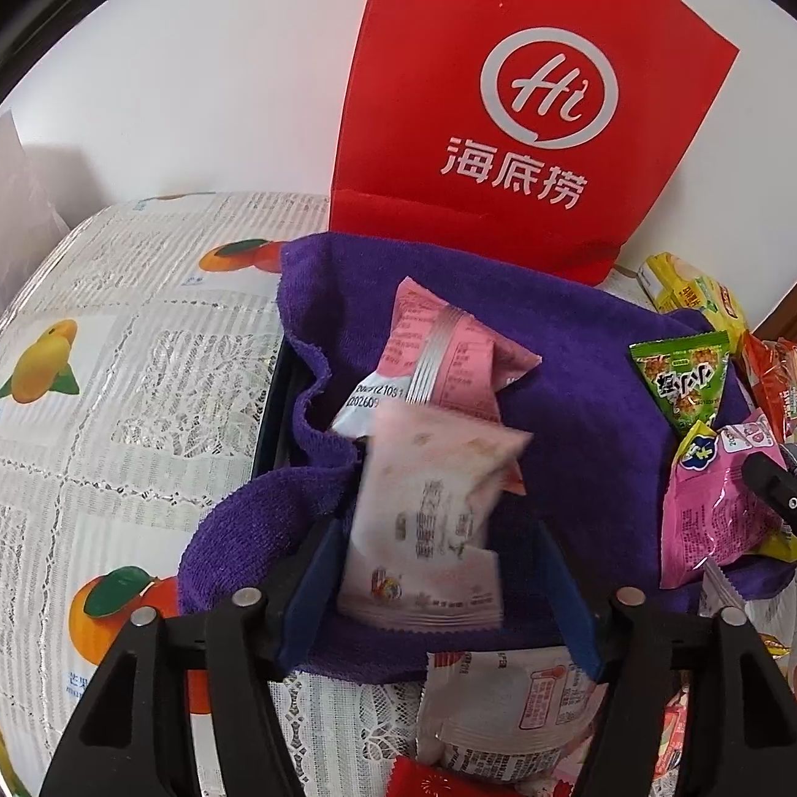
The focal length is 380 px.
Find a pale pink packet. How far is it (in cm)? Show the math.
Location: (422, 568)
Edge pixels: (356, 506), (486, 532)
Span in the image = √((486 − 356)² + (532 − 506)²) = 133 px
Actual span ≈ 4.2 cm
Distance = focal length × actual span ÷ span in the image = 380 × 4.2 ÷ 133 = 12.0 cm
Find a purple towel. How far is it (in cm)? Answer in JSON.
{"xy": [599, 455], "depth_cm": 19.6}
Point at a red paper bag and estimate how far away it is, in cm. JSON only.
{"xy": [517, 131], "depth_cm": 17.0}
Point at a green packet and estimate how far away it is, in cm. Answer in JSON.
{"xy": [684, 372], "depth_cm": 21.3}
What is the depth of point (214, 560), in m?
0.091
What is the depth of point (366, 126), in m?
0.166
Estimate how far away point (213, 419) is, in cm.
15.1
